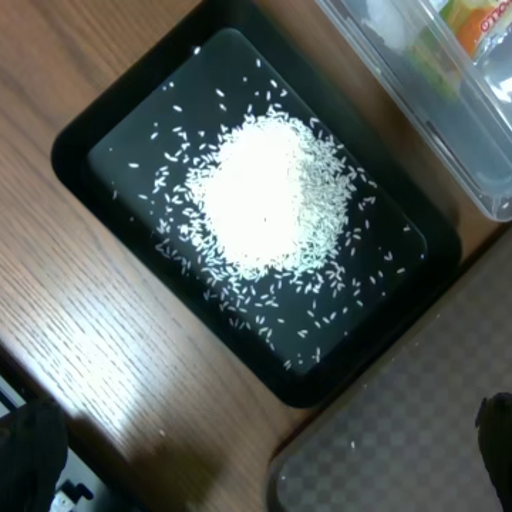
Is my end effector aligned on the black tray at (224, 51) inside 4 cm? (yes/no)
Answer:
no
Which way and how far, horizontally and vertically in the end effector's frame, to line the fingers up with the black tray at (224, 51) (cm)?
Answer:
left: 3.7 cm, then up: 5.7 cm
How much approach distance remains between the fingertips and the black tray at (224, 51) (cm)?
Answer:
32.6 cm
